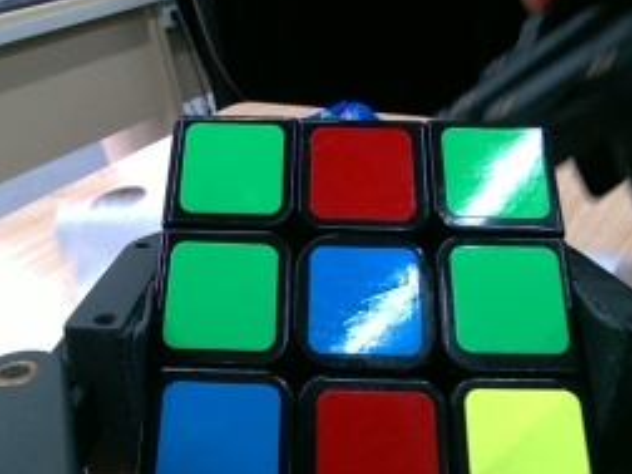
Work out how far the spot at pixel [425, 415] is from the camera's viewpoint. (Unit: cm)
7 centimetres
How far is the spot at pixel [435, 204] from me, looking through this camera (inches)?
3 inches
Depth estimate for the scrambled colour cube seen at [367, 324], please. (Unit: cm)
8 centimetres
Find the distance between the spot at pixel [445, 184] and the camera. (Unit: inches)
3 inches
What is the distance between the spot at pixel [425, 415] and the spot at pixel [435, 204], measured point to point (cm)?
3 centimetres
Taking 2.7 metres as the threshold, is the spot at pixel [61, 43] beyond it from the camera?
No
